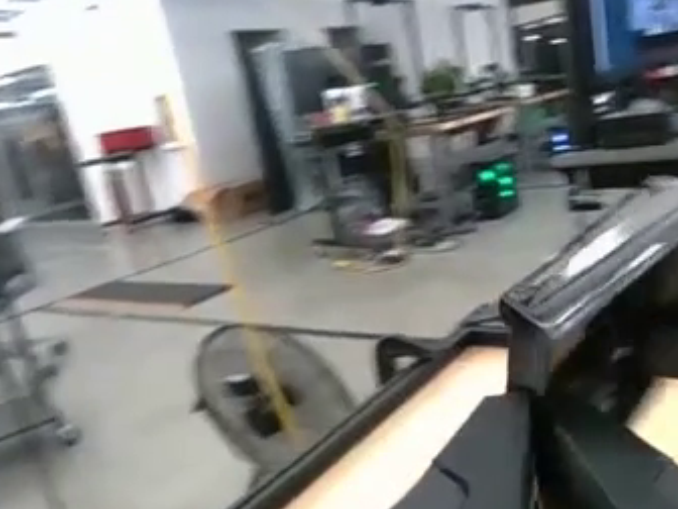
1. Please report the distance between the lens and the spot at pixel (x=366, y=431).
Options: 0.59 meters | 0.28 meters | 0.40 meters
0.59 meters
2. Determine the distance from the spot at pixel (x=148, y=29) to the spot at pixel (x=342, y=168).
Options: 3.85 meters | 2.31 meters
2.31 meters
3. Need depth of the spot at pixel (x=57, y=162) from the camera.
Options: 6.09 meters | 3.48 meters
6.09 meters
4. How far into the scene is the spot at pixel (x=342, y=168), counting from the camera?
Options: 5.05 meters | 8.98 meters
5.05 meters
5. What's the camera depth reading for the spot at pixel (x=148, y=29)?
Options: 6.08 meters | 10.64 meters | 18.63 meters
6.08 meters
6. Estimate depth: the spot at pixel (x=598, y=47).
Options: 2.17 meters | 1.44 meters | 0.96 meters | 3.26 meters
0.96 meters
